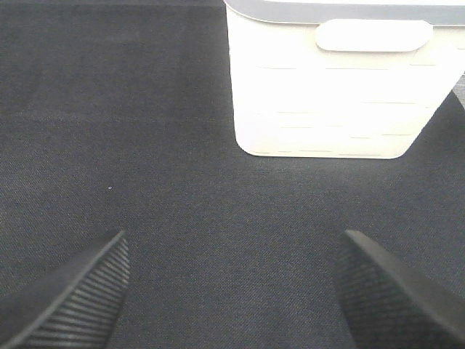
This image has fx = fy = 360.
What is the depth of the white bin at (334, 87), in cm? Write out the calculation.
Real size ≈ 21.0 cm
Edges: (231, 79), (458, 79)
Size in pixels = 458 - 231 = 227 px
Distance = focal length × real size / size in pixels = 360 × 21.0 / 227 = 33.3 cm
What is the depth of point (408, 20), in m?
0.283
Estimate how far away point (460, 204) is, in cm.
41.1
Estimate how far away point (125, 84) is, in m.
0.537
